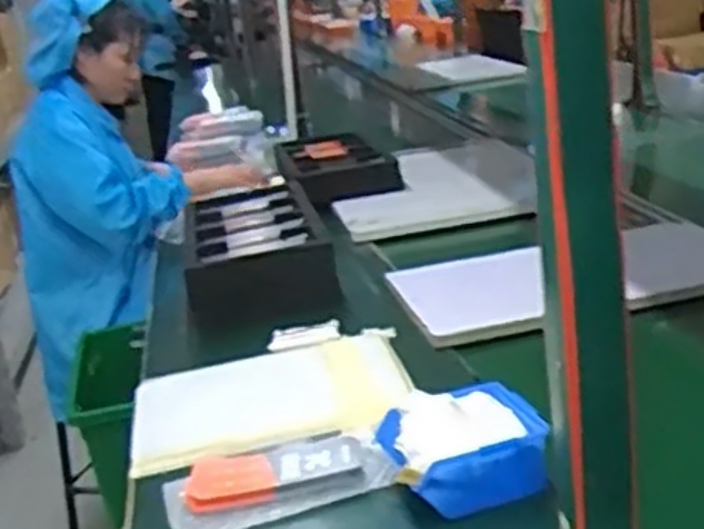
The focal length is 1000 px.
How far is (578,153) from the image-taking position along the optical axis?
620mm

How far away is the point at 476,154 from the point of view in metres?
2.258

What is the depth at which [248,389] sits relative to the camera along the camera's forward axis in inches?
48.10

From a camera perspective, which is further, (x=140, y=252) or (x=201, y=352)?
(x=140, y=252)

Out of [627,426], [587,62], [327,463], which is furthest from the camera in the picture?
[327,463]

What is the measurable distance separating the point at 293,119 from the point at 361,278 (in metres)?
1.100

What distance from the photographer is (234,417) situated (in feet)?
3.831

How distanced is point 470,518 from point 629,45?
1.994 meters

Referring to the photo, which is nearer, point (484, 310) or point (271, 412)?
point (271, 412)

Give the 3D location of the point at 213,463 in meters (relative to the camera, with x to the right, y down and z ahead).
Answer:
(-0.141, 0.203, 1.020)

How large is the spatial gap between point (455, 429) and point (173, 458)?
1.076 ft

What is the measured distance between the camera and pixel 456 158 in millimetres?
2274

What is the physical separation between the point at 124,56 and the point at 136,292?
1.595 feet

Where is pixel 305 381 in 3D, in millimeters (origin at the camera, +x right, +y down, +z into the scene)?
(-56, 141, 1205)

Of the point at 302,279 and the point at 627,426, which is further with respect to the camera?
the point at 302,279

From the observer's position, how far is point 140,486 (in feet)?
3.415

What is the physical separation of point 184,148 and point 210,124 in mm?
181

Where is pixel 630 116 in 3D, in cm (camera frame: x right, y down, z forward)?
(74.6, -39.6, 264.3)

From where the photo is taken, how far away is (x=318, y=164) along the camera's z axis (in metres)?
2.084

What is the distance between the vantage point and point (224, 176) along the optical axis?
7.122 ft

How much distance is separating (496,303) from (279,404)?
0.401m

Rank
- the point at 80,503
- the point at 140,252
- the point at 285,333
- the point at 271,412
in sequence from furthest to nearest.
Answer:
the point at 80,503 → the point at 140,252 → the point at 285,333 → the point at 271,412

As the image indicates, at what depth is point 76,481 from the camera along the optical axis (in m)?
2.305
